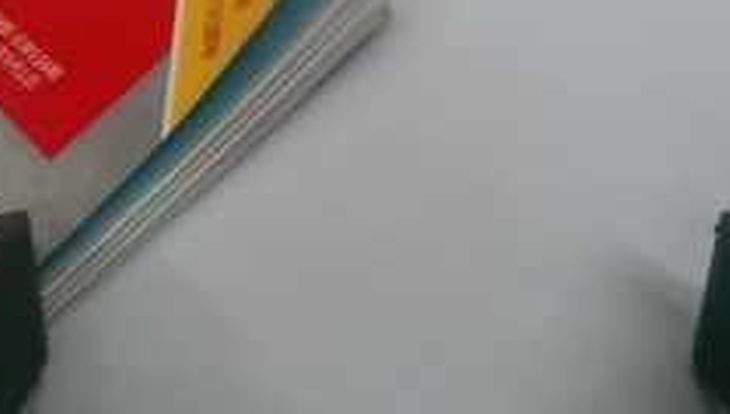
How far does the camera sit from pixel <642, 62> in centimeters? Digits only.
12.1

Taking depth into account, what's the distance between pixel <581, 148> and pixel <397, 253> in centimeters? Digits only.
3.6

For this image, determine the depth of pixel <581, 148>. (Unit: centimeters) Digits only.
11.2

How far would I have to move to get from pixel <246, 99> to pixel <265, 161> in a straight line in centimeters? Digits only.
1.0

